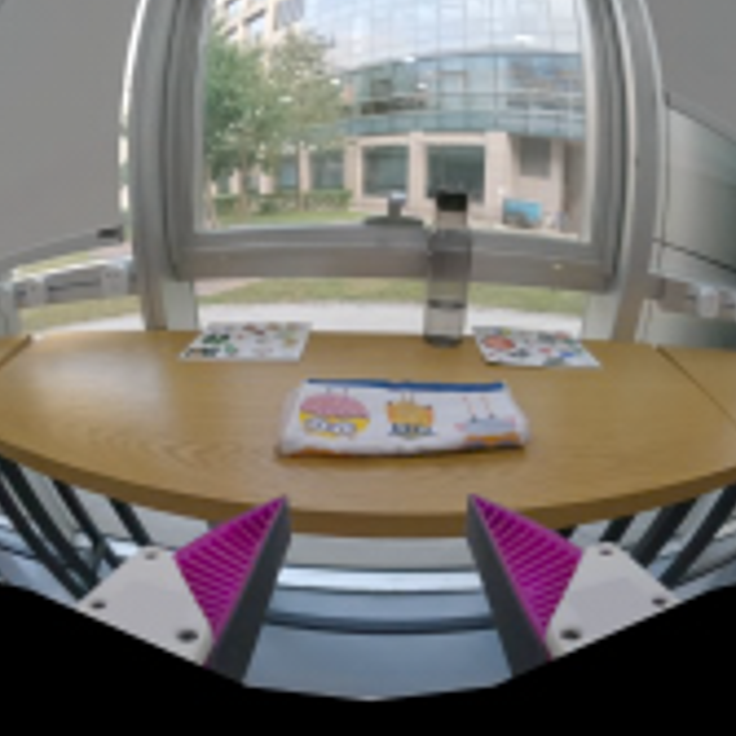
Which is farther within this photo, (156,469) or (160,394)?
(160,394)

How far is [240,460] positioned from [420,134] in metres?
0.626

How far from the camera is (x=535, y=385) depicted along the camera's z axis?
0.515 meters

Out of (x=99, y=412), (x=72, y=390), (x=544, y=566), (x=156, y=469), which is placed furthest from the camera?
(x=72, y=390)

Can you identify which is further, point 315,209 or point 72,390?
point 315,209

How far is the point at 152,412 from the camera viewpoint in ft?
1.474

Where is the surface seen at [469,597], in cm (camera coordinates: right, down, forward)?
(31.6, 72.8, 103.1)

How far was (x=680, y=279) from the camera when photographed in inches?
24.63

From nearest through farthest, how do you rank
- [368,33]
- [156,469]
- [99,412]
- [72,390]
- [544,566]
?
[544,566], [156,469], [99,412], [72,390], [368,33]

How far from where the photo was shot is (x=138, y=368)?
557 mm

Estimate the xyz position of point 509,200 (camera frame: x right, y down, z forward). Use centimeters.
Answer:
(27.4, -32.2, 66.2)

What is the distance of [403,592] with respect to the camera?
1069 millimetres

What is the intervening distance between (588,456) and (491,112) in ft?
2.040

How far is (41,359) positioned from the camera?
1.902 feet

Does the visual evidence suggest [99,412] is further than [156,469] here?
Yes

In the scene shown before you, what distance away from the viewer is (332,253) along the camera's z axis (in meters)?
0.679

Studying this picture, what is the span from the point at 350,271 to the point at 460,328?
230 mm

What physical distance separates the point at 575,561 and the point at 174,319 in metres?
0.801

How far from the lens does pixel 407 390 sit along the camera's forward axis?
0.481 meters

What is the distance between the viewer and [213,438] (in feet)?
1.349

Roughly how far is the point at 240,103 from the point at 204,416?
60.3 cm

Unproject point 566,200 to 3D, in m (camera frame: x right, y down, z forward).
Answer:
(0.402, -0.335, 0.651)

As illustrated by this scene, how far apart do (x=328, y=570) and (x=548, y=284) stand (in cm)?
110.1
